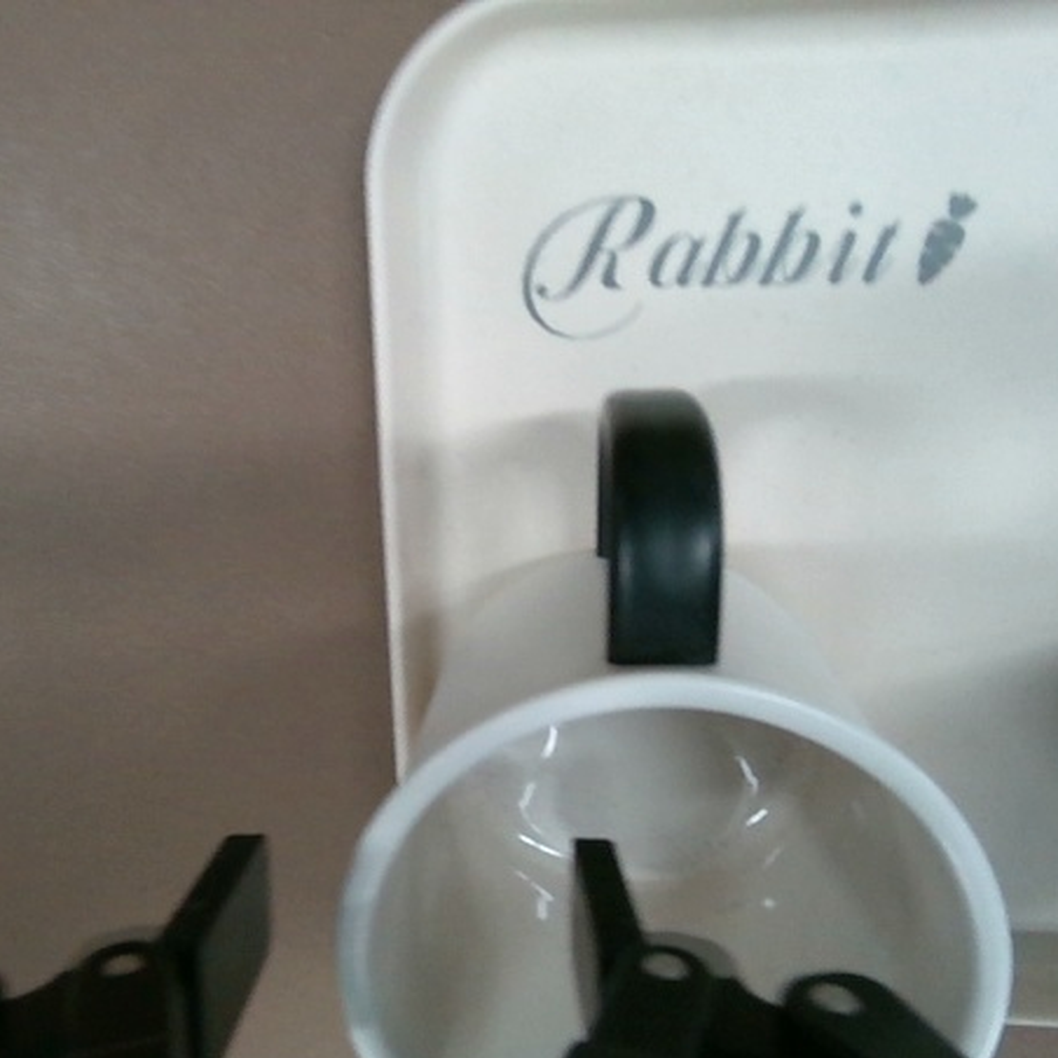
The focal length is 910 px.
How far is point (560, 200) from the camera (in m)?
0.18
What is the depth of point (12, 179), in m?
0.19
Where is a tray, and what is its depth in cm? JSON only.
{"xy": [911, 232], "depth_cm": 17.4}
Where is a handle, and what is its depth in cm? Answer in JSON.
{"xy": [661, 478], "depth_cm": 12.5}
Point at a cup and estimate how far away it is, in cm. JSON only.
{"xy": [630, 696], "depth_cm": 12.0}
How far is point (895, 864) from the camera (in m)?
0.16
